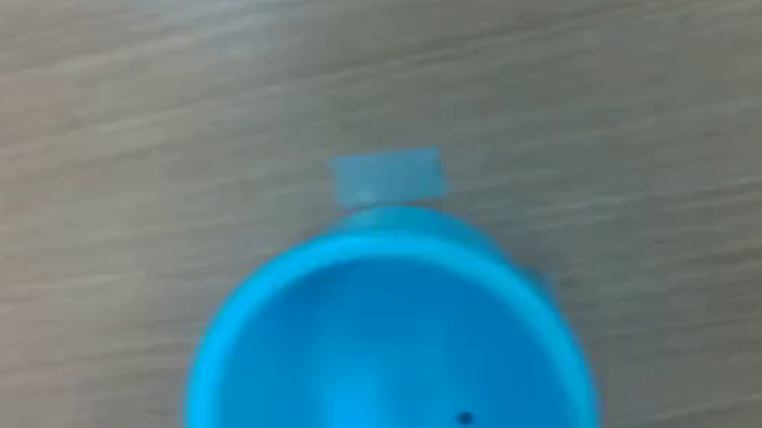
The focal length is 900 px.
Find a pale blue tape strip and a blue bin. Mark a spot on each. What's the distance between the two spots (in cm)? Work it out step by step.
Pale blue tape strip: at (393, 174), depth ≈ 28.1 cm
Blue bin: at (387, 366), depth ≈ 28.9 cm
Difference across the image ≈ 6.1 cm
Depth difference = 28.9 - 28.1 = 0.8 cm
Straight-line distance = √(difference across the image² + depth difference²) = √(6.1² + 0.8²) = 6.2 cm
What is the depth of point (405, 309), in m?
0.28
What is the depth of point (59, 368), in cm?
29.7
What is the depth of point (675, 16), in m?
0.27
